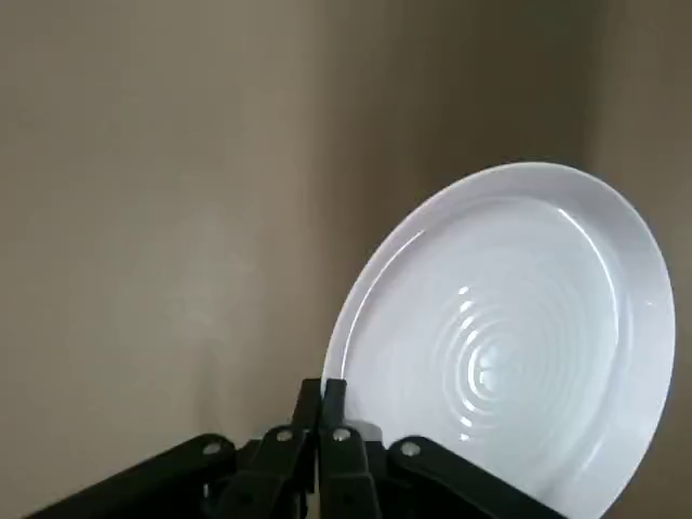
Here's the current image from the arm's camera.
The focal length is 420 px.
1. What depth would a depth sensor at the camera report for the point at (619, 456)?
approximately 19.8 centimetres
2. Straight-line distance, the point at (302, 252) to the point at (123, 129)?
approximately 17.8 centimetres
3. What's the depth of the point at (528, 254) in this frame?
approximately 17.9 centimetres
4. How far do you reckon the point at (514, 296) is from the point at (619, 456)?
approximately 9.8 centimetres
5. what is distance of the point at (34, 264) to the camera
approximately 34.9 centimetres
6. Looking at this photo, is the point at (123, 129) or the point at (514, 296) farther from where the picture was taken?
the point at (123, 129)
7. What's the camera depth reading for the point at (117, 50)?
approximately 33.2 centimetres
